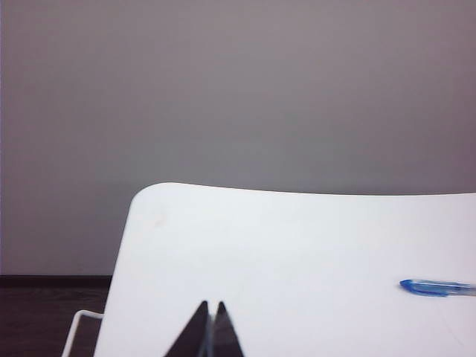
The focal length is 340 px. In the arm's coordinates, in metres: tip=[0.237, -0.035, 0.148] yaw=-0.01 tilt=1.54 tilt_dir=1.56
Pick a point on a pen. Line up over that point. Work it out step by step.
Pen: at (427, 288)
Where the gripper would land: below the image
Error right in the image ≈ 0.220 m
Error up in the image ≈ 0.196 m
Image right, in the arm's axes = (cos(yaw), sin(yaw)) = (cos(-0.01), sin(-0.01)) = (1.000, -0.010)
Image up, in the arm's axes = (-sin(yaw), cos(yaw)) = (0.010, 1.000)
Move = error right * image right + error up * image up = 0.220 * (1.000, -0.010) + 0.196 * (0.010, 1.000) = (0.222, 0.194) m
New position = tip + move = (0.237, -0.035) + (0.222, 0.194) = (0.459, 0.159) m
Length of the move = sqrt(0.222^2 + 0.194^2) = 0.295 m
Lined up to begin with (within 0.02 m)? 0.295 >= 0.02, so no
